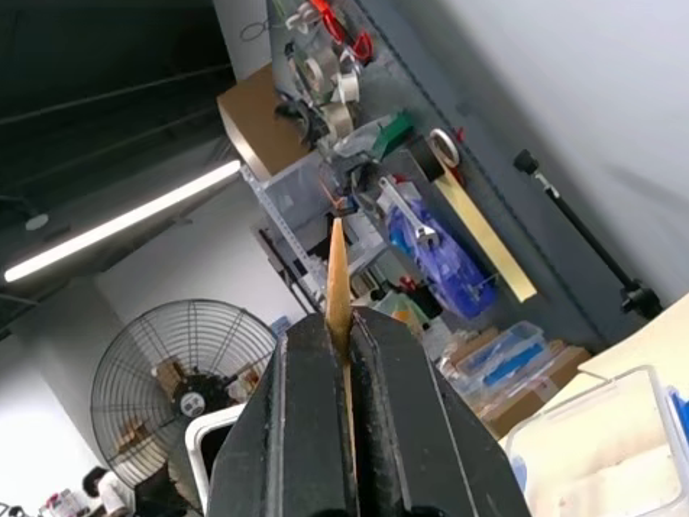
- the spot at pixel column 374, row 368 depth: 76 mm
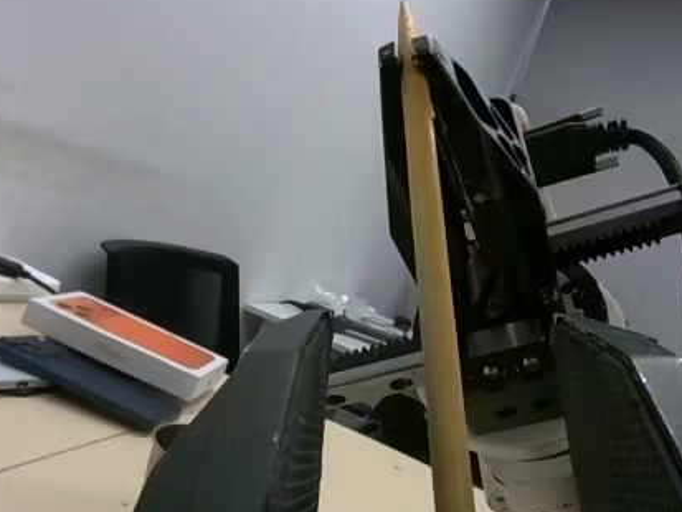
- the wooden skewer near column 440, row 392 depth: 99 mm
